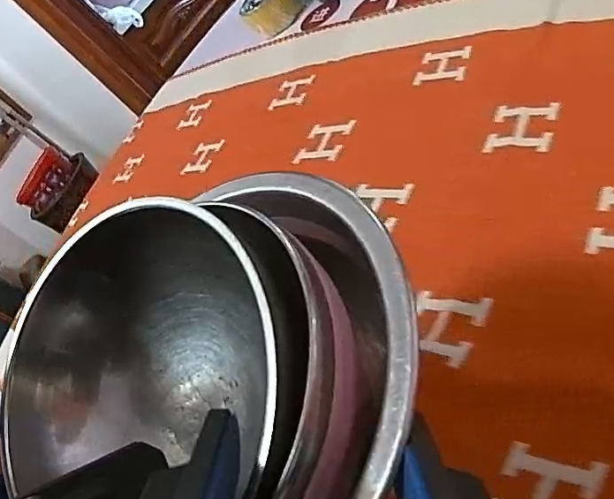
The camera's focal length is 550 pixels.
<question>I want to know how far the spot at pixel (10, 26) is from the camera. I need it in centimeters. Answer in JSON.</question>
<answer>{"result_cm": 139.8}</answer>
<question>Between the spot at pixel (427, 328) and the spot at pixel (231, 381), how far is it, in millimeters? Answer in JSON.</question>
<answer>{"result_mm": 149}</answer>
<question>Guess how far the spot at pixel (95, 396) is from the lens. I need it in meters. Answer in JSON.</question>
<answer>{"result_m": 0.174}</answer>
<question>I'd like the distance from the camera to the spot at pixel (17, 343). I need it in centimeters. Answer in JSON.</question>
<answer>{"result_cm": 16.4}</answer>
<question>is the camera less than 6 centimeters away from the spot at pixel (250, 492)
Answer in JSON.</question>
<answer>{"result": false}</answer>
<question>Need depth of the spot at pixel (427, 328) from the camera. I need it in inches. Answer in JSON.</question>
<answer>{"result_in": 11.2}</answer>
